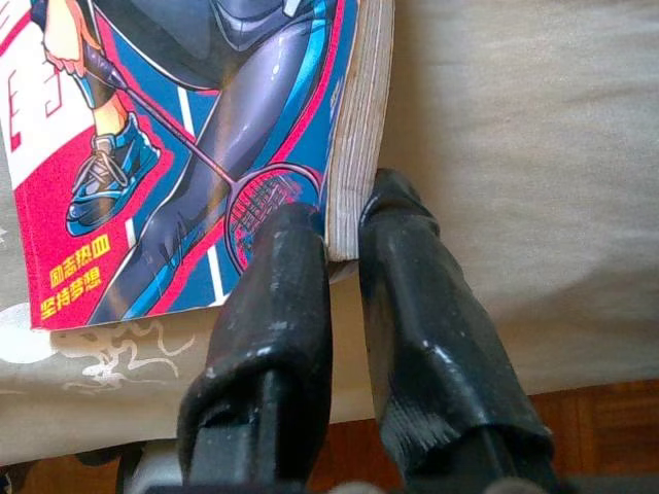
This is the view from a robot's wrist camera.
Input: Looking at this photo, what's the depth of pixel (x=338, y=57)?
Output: 11.2 cm.
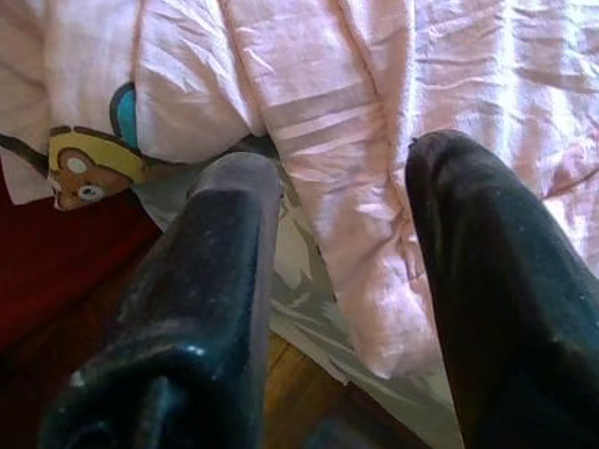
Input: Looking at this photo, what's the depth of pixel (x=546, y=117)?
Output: 26.5 cm.
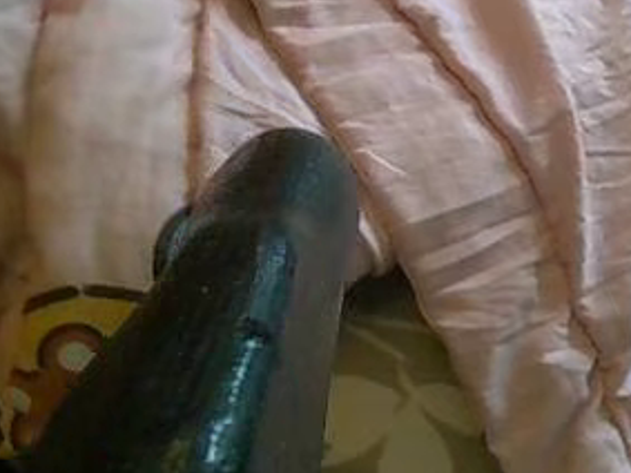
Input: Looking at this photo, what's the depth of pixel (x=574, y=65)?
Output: 34.8 cm.
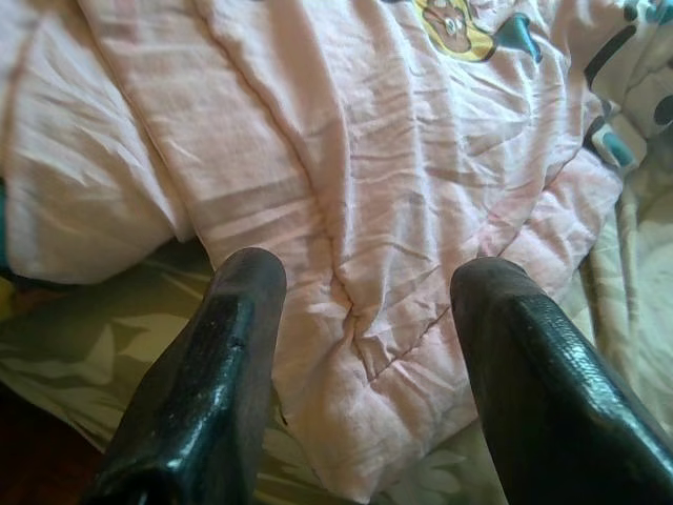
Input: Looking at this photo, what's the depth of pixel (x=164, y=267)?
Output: 21.1 cm.
